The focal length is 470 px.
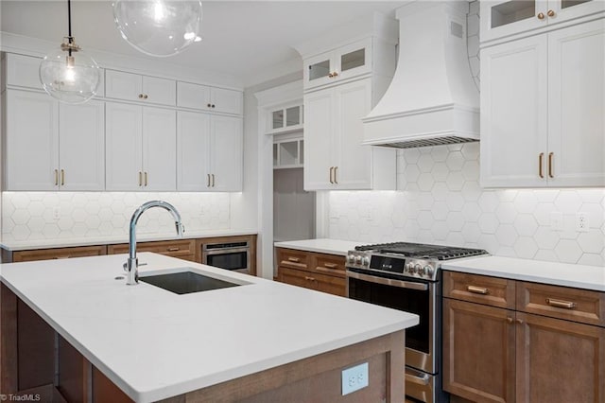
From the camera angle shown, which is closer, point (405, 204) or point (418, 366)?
point (418, 366)

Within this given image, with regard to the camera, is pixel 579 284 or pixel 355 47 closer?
pixel 579 284

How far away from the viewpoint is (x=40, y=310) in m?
1.79

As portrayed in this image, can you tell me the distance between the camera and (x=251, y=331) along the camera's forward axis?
148cm

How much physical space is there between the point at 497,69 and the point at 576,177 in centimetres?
85

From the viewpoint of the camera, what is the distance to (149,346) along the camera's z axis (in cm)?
133

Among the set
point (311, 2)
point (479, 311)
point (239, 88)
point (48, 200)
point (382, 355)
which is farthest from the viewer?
point (239, 88)

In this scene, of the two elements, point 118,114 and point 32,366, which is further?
point 118,114

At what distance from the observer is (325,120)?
427 centimetres

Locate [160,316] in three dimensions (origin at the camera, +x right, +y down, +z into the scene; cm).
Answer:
(-50, 41, 167)

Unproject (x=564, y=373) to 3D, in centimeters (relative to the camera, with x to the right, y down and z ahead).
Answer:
(135, 88, 242)

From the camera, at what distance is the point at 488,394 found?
276cm

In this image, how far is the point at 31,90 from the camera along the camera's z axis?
172 inches

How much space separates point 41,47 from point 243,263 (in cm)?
299

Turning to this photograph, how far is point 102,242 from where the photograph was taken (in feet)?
14.4

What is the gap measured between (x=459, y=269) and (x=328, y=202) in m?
2.02

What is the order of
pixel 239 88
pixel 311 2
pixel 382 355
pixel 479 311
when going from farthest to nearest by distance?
pixel 239 88
pixel 311 2
pixel 479 311
pixel 382 355

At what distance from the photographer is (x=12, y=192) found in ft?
14.8

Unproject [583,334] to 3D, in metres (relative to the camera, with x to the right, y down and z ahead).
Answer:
(1.40, 0.66, 2.34)

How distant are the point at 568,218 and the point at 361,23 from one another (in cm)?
217

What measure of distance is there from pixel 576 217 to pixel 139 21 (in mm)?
2706

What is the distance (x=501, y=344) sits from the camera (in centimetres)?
269

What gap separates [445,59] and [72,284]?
2.77 meters
